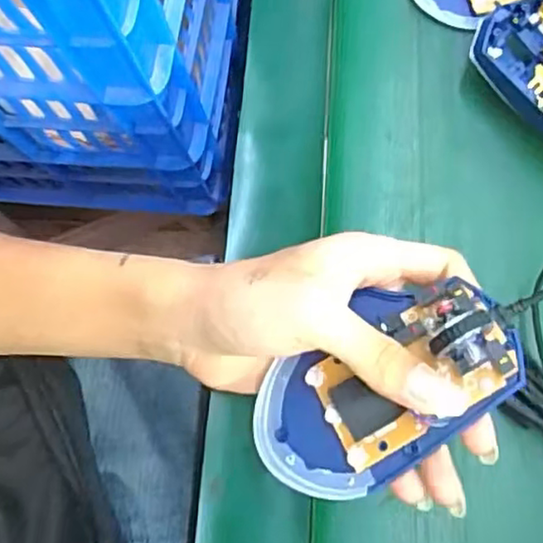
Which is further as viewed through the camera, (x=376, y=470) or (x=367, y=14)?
(x=367, y=14)

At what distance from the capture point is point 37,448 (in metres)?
0.367

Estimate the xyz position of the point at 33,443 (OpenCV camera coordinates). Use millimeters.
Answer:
(-123, 85, 367)

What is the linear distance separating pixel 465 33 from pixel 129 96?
0.680ft

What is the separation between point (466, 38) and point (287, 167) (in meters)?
0.134

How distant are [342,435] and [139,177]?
1.161ft

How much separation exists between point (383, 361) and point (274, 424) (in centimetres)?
6.1

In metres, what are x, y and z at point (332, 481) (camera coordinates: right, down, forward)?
(0.026, 0.082, 0.283)

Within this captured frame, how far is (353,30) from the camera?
0.373m

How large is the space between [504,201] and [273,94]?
14.4 centimetres

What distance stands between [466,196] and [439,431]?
0.443 ft

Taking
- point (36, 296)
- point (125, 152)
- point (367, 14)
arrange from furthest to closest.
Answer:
point (125, 152) → point (367, 14) → point (36, 296)

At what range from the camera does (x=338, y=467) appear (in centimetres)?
28.3

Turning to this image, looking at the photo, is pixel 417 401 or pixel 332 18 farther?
pixel 332 18

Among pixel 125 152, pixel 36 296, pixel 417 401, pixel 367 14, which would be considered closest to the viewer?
pixel 417 401

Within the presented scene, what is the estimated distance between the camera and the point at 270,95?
36.6 cm

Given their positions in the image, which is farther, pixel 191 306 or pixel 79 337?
pixel 79 337

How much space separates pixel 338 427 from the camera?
0.922 feet

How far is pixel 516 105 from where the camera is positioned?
1.093 feet

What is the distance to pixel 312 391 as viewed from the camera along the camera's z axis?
0.287 metres

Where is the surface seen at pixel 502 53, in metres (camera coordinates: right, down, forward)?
(0.128, -0.120, 0.335)

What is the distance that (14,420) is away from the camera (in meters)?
0.368

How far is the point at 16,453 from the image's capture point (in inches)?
14.20
